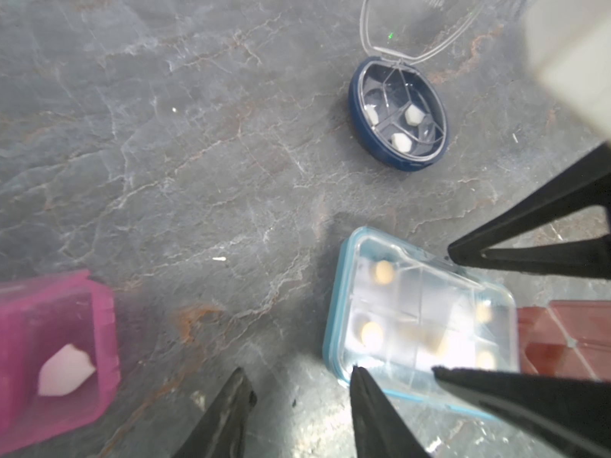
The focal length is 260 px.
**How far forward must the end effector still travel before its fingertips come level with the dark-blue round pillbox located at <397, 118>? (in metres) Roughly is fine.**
About 0.12 m along the axis.

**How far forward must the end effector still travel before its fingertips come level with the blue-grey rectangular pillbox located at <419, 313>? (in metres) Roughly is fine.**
About 0.04 m along the axis.

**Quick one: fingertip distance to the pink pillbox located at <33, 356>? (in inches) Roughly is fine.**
The pink pillbox located at <33, 356> is 4 in away.

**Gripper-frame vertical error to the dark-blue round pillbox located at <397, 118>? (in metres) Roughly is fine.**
The up/down move of the end effector in its own frame that lines it up with the dark-blue round pillbox located at <397, 118> is 0.07 m up.

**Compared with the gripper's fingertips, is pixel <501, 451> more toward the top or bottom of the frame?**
Pixel <501, 451> is closer to the bottom edge than the gripper's fingertips.

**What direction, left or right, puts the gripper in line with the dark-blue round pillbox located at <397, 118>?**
right

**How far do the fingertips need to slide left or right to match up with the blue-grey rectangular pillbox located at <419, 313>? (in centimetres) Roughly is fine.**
Roughly 6 cm to the right.

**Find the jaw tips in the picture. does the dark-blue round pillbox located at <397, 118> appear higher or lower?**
The dark-blue round pillbox located at <397, 118> is higher in the picture.

